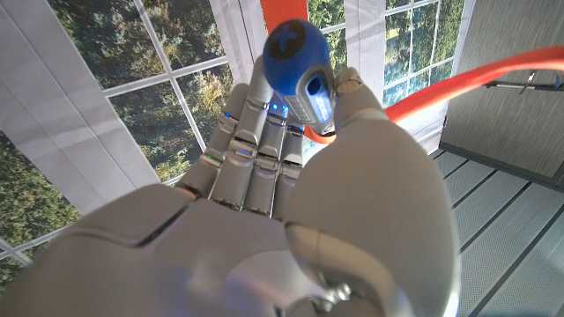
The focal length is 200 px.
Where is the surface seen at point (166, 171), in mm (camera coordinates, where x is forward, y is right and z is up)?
(452, -276, -13)

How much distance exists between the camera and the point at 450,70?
80.6cm

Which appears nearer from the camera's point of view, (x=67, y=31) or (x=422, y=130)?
(x=67, y=31)

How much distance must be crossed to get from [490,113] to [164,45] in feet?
7.285

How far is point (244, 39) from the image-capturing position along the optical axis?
420 millimetres

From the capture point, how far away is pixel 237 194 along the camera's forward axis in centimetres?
10.1

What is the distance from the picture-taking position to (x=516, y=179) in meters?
1.534

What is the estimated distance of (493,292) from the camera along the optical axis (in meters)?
1.128

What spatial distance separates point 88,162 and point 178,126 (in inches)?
6.81

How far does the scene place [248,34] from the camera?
0.421m

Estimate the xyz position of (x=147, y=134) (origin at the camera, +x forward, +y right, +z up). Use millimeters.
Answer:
(407, -287, 60)

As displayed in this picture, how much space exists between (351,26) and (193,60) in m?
0.419

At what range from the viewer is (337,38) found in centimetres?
52.6

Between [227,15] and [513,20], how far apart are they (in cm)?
194.0

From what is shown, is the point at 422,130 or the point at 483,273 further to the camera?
the point at 483,273

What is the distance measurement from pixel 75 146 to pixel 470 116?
7.919 feet

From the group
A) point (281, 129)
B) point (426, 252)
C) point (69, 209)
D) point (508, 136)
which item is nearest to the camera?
point (426, 252)

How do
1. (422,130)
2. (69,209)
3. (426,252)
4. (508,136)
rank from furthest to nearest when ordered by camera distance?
(508,136)
(422,130)
(69,209)
(426,252)

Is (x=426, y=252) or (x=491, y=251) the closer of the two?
(x=426, y=252)

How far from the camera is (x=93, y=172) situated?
0.390 m

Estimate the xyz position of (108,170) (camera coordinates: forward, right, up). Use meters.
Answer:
(0.401, -0.362, -0.010)

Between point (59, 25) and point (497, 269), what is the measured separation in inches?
79.78

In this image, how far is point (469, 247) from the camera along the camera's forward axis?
130.7cm
